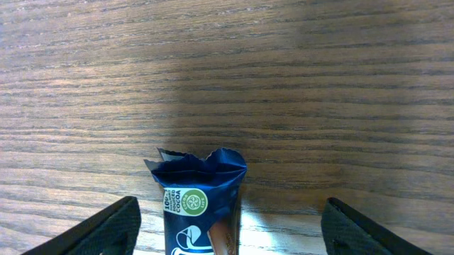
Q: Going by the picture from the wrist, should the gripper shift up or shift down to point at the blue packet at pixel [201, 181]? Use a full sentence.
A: In the wrist camera image, pointing straight at the blue packet at pixel [201, 181] requires the gripper to move up.
